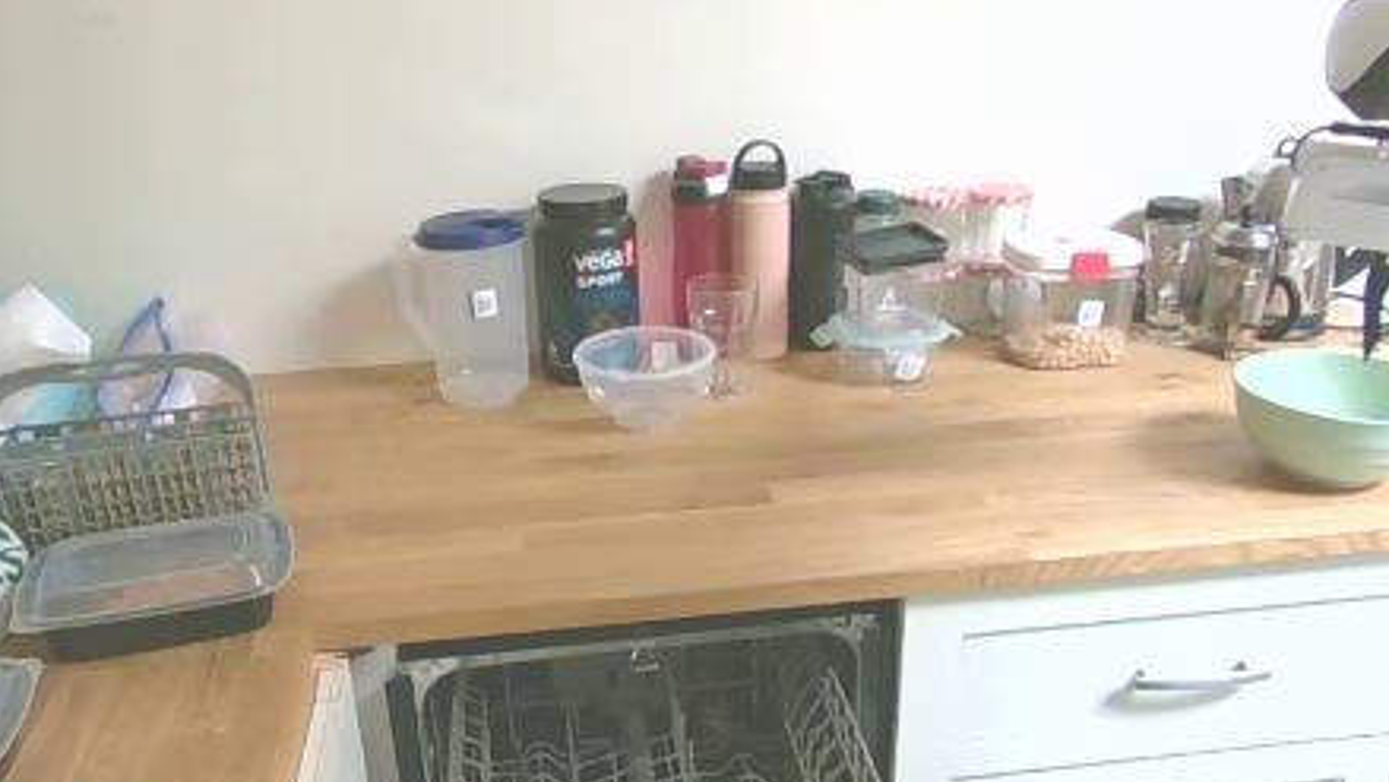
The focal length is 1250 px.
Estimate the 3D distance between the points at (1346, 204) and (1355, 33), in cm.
19.6
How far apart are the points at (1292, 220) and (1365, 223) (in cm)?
5.1
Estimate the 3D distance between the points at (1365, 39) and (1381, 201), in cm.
20.2
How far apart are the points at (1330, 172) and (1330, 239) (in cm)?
5.5
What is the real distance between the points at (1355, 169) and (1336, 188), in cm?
2.0
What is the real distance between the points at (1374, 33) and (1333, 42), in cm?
4.1
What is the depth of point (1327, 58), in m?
0.880
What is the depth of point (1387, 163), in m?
0.974
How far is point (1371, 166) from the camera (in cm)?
97.9
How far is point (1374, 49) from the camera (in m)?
0.831
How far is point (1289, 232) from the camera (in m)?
1.026
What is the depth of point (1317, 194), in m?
1.005
